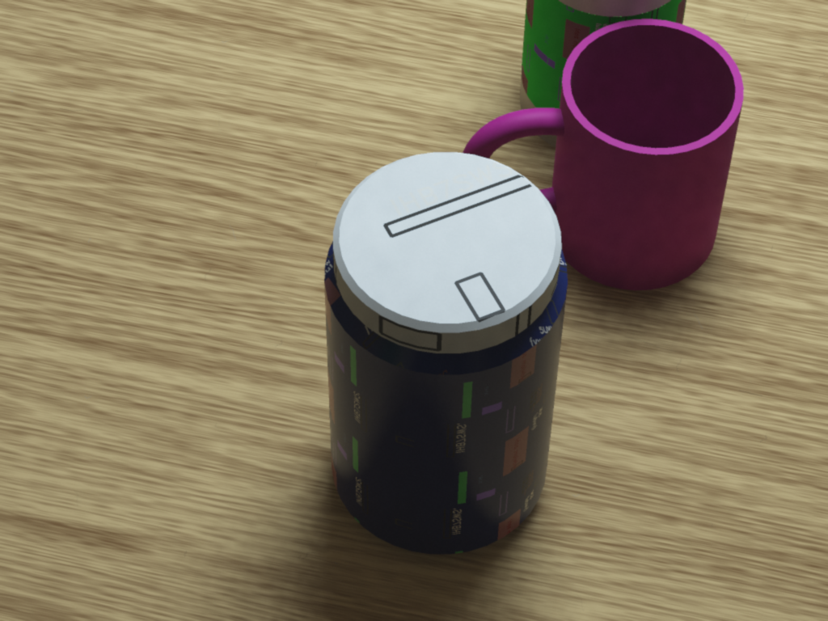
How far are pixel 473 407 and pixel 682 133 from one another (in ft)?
0.679

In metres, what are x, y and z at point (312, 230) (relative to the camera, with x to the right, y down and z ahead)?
(-0.040, -0.031, 0.845)

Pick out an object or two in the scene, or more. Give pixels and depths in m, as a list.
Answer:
- mug [623,187]: 0.782 m

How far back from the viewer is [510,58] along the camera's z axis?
90.0 centimetres

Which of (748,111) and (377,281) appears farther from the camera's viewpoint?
(748,111)

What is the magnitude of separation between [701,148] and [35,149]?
0.893 ft

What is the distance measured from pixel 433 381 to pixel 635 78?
0.207 metres

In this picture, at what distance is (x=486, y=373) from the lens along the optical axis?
2.192 feet

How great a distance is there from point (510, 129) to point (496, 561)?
156mm

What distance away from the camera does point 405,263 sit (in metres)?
0.665

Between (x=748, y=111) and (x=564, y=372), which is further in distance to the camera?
(x=748, y=111)

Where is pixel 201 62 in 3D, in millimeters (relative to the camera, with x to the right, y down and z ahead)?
(-88, -102, 897)

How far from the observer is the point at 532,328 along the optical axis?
671mm

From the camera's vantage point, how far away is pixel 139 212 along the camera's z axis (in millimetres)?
850

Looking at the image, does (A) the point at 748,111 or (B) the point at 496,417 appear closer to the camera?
(B) the point at 496,417

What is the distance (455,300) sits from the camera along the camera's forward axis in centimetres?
65.7

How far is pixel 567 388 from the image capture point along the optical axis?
31.62 inches

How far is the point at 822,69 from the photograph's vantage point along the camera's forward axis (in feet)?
2.945
